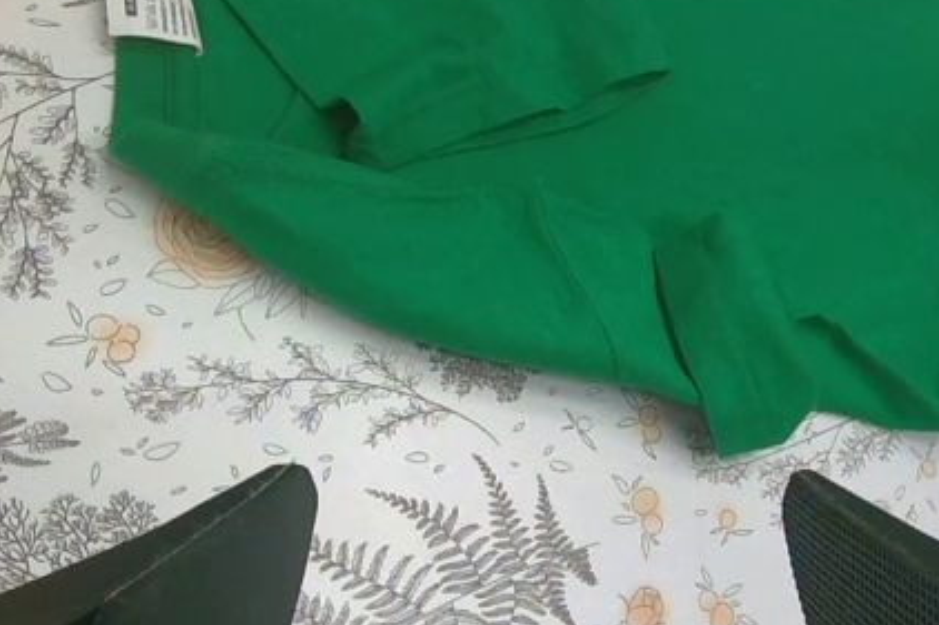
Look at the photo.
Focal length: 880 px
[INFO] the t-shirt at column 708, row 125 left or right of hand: right
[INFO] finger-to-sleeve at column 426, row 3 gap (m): 0.27
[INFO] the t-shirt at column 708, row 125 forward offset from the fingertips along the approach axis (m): 0.28
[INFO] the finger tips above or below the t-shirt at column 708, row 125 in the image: below
